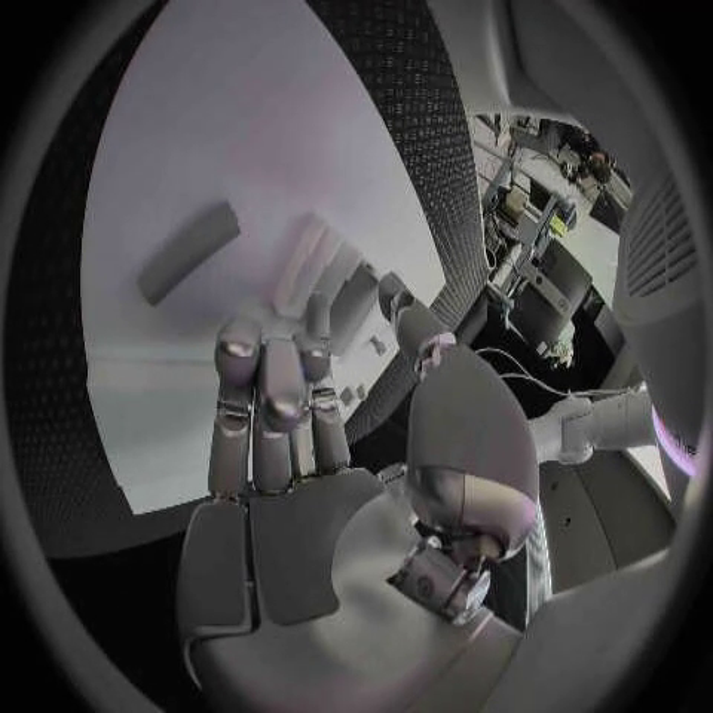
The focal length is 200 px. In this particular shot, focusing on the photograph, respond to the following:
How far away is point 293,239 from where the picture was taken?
108 millimetres

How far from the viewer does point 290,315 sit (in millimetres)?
142

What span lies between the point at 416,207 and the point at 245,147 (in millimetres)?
144

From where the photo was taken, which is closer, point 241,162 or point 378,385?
point 241,162

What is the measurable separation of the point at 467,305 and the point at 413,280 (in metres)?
0.41

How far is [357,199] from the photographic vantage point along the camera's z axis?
0.384 ft

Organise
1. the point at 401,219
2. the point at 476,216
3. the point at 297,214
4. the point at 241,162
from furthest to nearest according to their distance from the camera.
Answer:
the point at 476,216, the point at 401,219, the point at 297,214, the point at 241,162

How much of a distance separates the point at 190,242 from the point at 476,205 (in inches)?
13.06

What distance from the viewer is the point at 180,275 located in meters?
0.06

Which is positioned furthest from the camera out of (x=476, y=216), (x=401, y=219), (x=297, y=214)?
(x=476, y=216)

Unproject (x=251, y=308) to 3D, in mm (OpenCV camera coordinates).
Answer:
(-63, -24, 117)

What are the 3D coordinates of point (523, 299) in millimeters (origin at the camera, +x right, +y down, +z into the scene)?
(1049, -274, 934)

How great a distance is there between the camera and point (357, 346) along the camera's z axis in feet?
0.74

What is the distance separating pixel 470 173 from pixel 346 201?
0.18 m

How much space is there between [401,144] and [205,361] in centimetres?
18.2

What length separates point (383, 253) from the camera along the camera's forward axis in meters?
0.17

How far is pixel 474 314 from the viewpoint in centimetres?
117.4

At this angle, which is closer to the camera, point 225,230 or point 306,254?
point 225,230

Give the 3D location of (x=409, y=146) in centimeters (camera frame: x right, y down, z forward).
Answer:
(4.3, -12.3, 11.3)

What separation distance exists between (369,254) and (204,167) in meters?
0.13

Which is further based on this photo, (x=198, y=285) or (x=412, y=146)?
(x=412, y=146)

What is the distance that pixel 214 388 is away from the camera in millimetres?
132

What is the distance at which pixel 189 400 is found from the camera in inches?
4.71
